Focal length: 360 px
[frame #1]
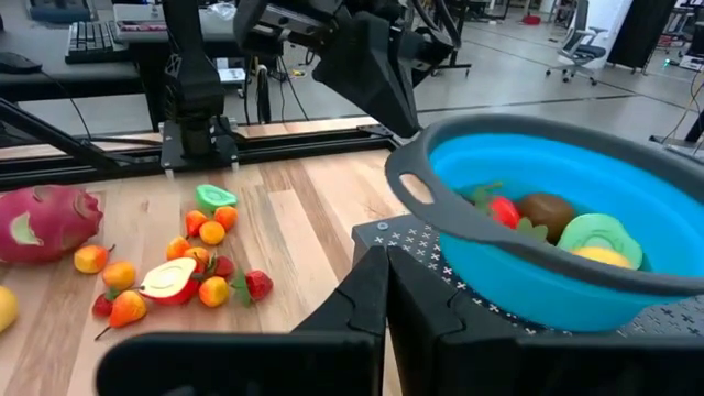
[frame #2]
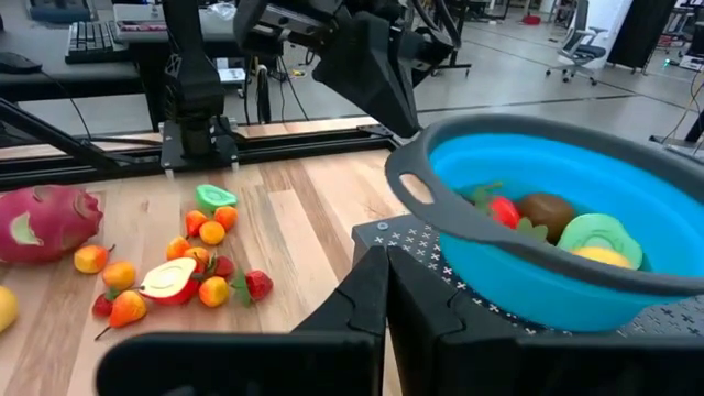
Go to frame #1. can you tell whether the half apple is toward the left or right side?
Left.

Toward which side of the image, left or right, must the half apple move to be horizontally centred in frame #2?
Right.

